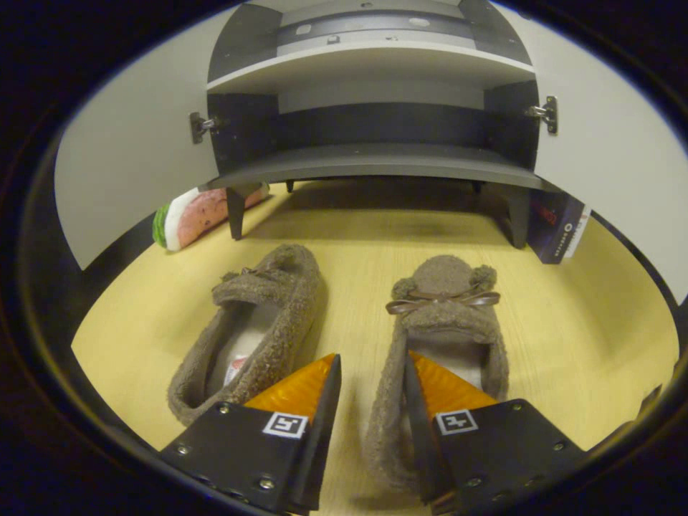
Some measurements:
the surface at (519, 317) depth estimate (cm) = 18.0
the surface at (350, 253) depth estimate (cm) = 30.3
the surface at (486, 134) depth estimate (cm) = 38.0
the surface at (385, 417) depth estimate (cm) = 9.3
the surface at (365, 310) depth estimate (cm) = 22.3
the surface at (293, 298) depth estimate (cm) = 18.3
